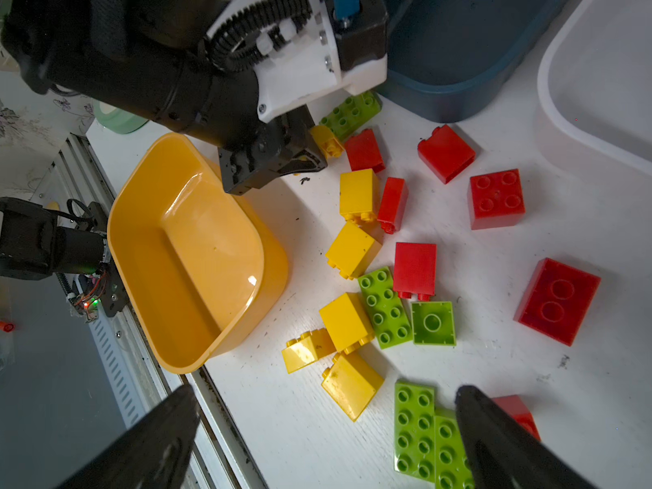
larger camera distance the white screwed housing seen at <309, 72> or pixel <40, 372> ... pixel <40, 372>
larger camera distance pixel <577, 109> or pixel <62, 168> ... pixel <62, 168>
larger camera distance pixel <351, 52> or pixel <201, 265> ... pixel <201, 265>
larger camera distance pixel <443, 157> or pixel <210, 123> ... pixel <443, 157>
